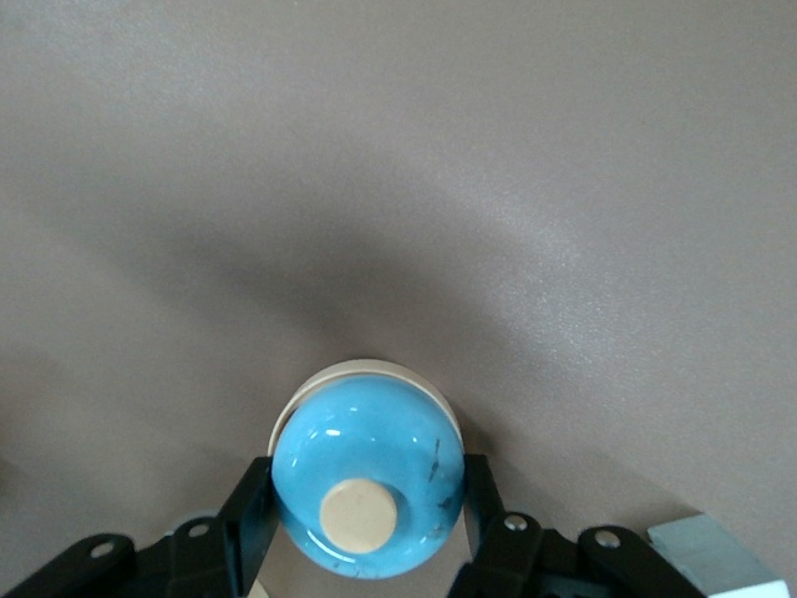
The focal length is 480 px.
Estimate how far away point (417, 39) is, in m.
0.15
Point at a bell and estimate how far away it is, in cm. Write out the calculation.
Location: (374, 456)
Edge pixels: (272, 469), (463, 469)
Apparent span = 463 - 272 = 191 px
True span ≈ 5.4 cm
Depth = focal length × true span / apparent span = 480 × 5.4 / 191 = 13.6 cm
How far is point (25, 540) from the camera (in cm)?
17.5
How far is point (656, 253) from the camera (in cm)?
15.2
